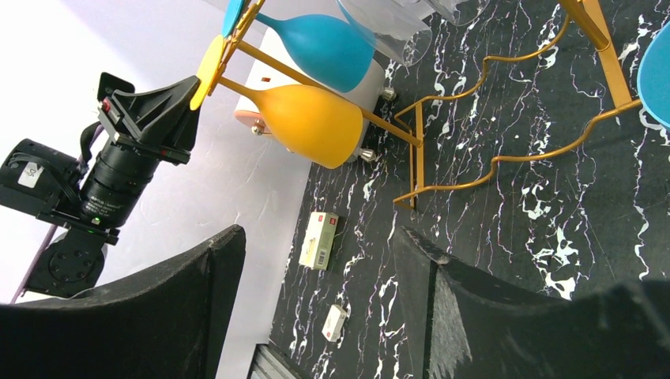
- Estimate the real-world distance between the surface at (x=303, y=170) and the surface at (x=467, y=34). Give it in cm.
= 49.7
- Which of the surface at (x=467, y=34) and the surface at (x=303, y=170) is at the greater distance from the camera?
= surface at (x=303, y=170)
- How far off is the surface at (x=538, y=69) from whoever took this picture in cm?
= 42.5
